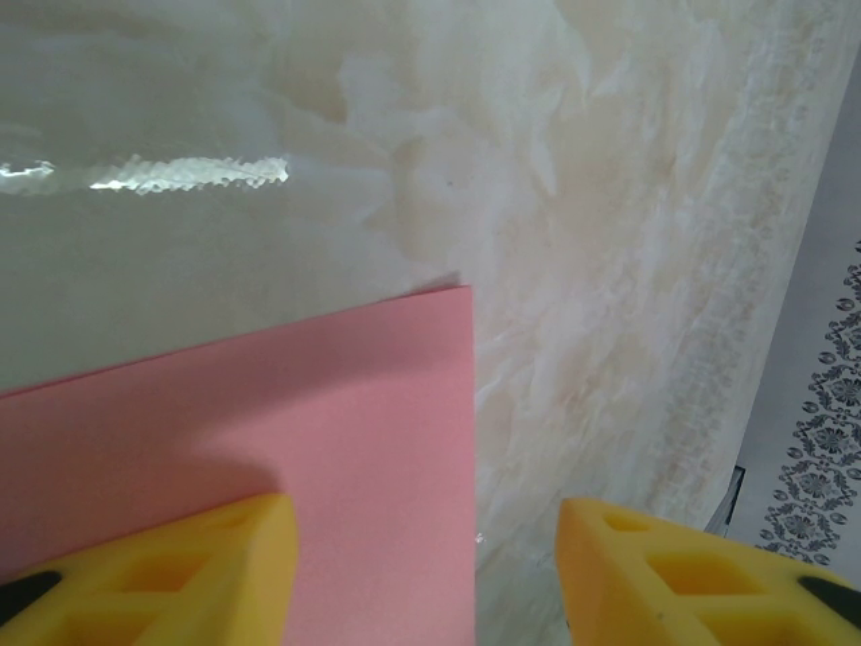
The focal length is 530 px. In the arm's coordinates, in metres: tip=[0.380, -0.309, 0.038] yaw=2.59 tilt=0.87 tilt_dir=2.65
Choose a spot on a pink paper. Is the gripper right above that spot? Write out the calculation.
Pink paper: pixel (342, 411)
Going straight down, the gripper lands at: (353, 475)
Offset right in the picture ≈ -0.001 m
Offset up in the picture ≈ 0.015 m
Picture right, in the arm's axes = (cos(yaw), sin(yaw)) = (cos(2.59), sin(2.59)) = (-0.852, 0.524)
Picture up, in the arm's axes = (-sin(yaw), cos(yaw)) = (-0.524, -0.852)
Move = offset right × picture right + offset up × picture up = -0.001 × (-0.852, 0.524) + 0.015 × (-0.524, -0.852) = (-0.007, -0.013) m
Goal = tip + move = (0.380, -0.309) + (-0.007, -0.013) = (0.373, -0.322) m
Length of the move = √((-0.007)² + (-0.013)²) = 0.015 m
Lined up (within 0.02 m)? 0.015 < 0.02, so yes
